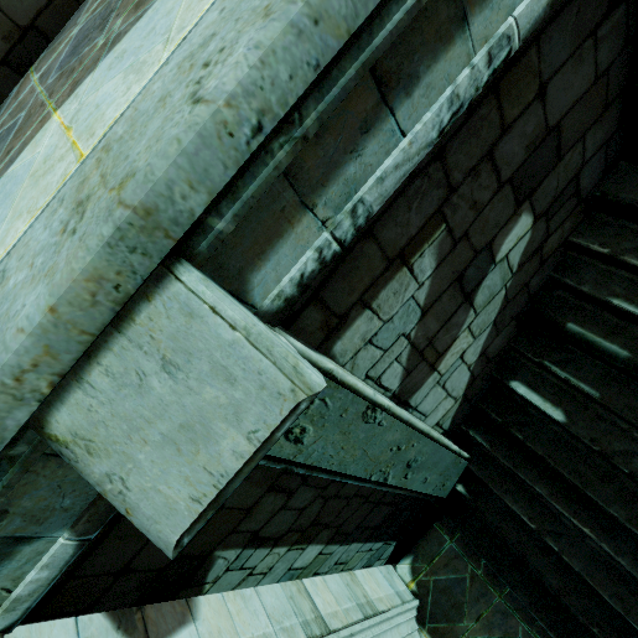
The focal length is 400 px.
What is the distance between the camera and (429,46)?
52.4 inches

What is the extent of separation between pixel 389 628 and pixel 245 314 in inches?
178

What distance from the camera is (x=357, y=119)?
1.32 m

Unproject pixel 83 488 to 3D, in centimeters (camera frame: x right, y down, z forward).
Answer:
(-91, 65, 149)

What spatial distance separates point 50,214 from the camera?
1143 mm

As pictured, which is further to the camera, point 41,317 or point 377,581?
point 377,581

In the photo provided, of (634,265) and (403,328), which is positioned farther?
(634,265)

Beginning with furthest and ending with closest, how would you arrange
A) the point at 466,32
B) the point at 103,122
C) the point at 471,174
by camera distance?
the point at 471,174, the point at 103,122, the point at 466,32

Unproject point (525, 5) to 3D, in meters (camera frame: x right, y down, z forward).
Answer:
(0.76, -1.17, 1.47)

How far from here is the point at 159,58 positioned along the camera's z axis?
4.91ft

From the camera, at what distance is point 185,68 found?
106 centimetres

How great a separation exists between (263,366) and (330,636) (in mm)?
3155

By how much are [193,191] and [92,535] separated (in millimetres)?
1537

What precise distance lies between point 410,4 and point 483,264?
208cm

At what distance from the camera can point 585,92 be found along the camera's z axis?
2469mm

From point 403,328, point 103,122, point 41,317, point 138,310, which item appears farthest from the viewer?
point 403,328

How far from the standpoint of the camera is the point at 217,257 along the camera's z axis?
4.21 feet

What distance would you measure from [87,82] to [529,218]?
2.95m

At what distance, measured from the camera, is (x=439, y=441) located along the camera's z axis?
3612mm

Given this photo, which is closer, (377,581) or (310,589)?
(310,589)

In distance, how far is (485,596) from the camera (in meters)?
4.75

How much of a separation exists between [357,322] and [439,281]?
68cm

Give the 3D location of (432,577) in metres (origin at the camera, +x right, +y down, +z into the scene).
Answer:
(1.33, 3.06, 5.04)
